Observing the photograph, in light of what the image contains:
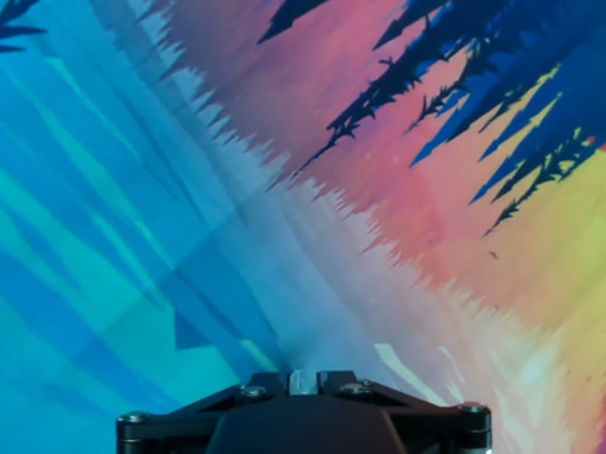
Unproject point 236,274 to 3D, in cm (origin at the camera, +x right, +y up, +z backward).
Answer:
(-2.9, -2.1, -24.8)

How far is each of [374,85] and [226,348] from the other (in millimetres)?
135

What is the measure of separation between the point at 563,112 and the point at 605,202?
79 millimetres

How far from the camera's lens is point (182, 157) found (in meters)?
0.22

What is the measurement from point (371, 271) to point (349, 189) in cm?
4.7

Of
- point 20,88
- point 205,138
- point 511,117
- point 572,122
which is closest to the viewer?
point 20,88

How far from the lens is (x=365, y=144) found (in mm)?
261

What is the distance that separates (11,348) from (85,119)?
0.09 m

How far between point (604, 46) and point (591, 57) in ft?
0.04

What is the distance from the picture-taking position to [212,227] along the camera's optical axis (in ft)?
0.78

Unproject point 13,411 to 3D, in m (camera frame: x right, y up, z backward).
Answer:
(-0.111, -0.071, -0.219)

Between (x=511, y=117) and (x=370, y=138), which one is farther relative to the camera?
(x=511, y=117)

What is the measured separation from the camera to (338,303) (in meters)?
0.28

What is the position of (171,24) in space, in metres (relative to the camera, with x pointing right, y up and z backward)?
(-0.047, 0.072, -0.206)

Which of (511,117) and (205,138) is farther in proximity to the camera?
(511,117)

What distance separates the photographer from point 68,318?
0.718 ft

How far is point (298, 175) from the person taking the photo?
0.817ft

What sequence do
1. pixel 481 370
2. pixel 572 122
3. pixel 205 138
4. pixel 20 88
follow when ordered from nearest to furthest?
pixel 20 88, pixel 205 138, pixel 572 122, pixel 481 370

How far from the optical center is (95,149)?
20.6 centimetres

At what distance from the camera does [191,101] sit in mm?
217

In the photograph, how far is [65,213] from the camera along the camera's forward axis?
8.16 inches

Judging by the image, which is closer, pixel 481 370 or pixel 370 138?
pixel 370 138

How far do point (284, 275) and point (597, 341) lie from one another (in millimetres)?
269
